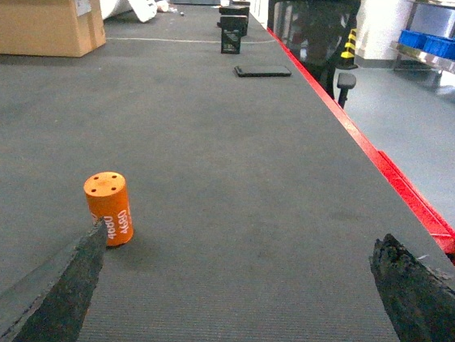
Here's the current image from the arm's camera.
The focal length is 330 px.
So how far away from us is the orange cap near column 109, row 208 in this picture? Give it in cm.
34.9 cm.

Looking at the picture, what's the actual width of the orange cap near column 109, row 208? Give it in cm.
4.1 cm.

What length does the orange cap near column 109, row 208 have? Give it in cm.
8.8 cm.

